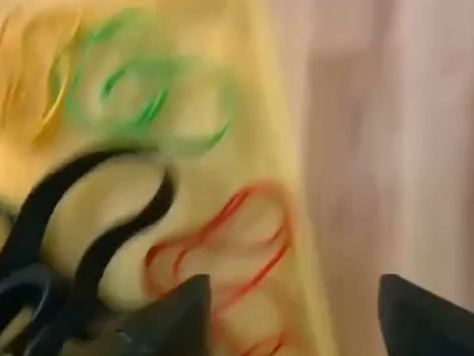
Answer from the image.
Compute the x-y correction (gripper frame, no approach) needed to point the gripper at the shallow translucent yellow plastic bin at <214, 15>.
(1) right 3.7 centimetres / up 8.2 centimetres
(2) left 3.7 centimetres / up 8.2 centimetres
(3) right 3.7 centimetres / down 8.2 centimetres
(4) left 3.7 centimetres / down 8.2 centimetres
2
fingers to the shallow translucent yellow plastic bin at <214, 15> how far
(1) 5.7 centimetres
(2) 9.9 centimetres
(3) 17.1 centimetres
3
